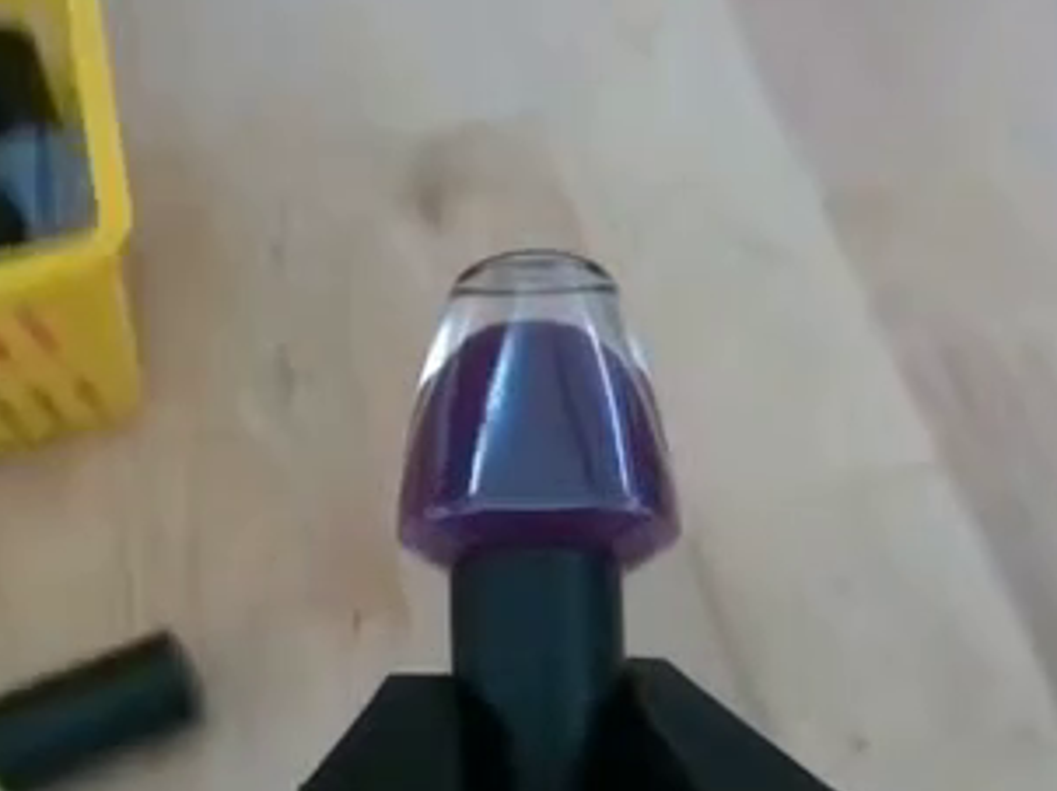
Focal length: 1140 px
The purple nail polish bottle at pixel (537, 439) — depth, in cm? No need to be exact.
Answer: That's 10 cm.
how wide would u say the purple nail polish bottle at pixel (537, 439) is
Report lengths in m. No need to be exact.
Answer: I'd estimate 0.02 m.
